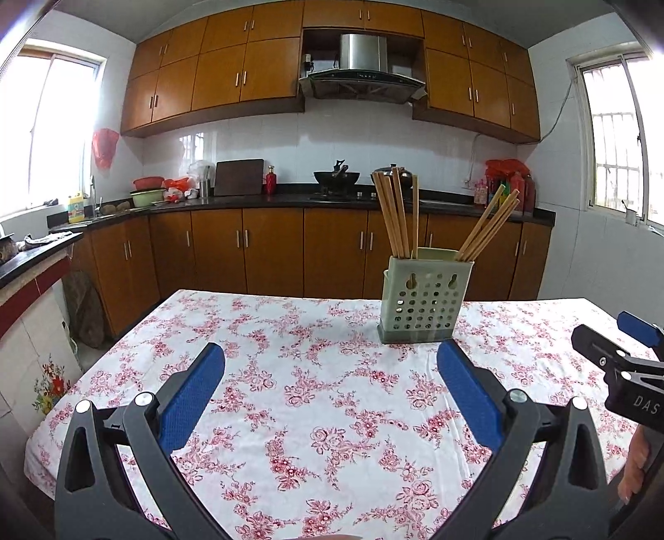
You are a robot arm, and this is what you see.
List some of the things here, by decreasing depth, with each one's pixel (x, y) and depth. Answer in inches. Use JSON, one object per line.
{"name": "red bottle", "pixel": [271, 177], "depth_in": 72.6}
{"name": "wooden cabinet", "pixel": [173, 250], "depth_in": 59.9}
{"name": "wooden cabinet", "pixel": [335, 240], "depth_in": 59.4}
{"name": "wooden cabinet", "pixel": [273, 238], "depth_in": 59.2}
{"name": "wooden cabinet", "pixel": [217, 235], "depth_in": 58.7}
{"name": "wooden cabinet", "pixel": [534, 243], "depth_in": 58.4}
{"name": "wooden cabinet", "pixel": [491, 104], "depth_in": 53.2}
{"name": "wooden cabinet", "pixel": [450, 83], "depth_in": 52.3}
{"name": "wooden cabinet", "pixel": [271, 67], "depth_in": 51.6}
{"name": "wooden cabinet", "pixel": [219, 73], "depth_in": 51.4}
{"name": "range hood", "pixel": [362, 74], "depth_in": 50.1}

